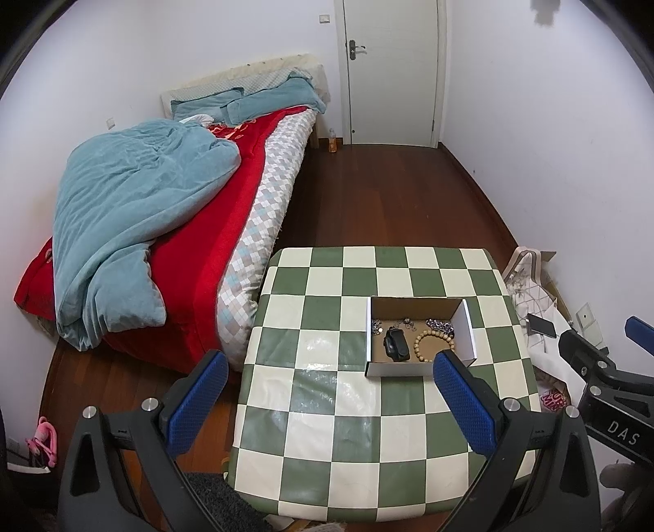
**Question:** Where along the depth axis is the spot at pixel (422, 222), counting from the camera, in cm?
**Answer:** 138.2 cm.

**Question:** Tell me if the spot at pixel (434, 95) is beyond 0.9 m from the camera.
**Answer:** Yes.

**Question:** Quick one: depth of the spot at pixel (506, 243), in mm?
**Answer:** 1224 mm.

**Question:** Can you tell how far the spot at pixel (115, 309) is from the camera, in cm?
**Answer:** 39.8 cm.

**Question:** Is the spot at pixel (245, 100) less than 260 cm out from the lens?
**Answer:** Yes.

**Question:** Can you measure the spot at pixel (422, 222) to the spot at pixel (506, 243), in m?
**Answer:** 0.548 m.

